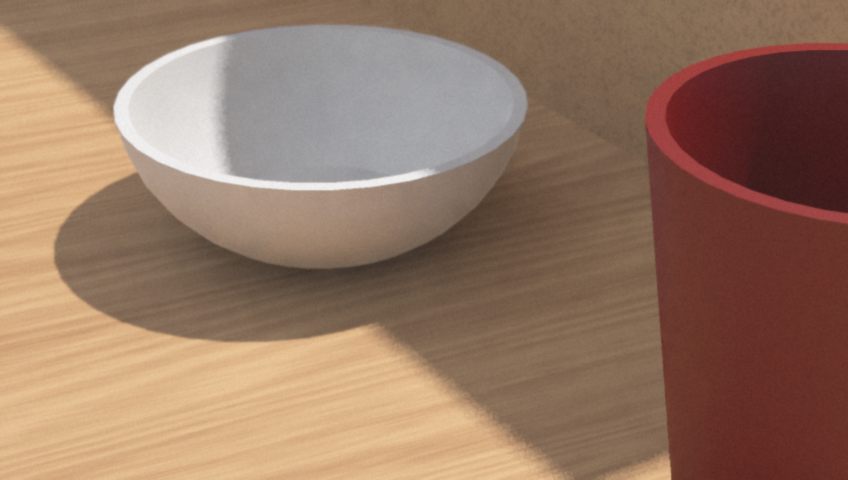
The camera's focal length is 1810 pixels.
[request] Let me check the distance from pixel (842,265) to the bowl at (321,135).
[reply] 20.7 centimeters or so.
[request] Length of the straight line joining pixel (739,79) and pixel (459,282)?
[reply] Around 11.0 centimeters, point to point.
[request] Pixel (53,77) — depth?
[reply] Close to 48.7 centimeters.
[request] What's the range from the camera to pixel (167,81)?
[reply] About 41.4 centimeters from the camera.
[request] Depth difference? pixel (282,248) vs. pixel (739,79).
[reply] Approximately 7.9 centimeters.
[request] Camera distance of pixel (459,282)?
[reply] It's about 38.7 centimeters away.
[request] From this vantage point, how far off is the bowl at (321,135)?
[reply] The depth is 43.3 centimeters.
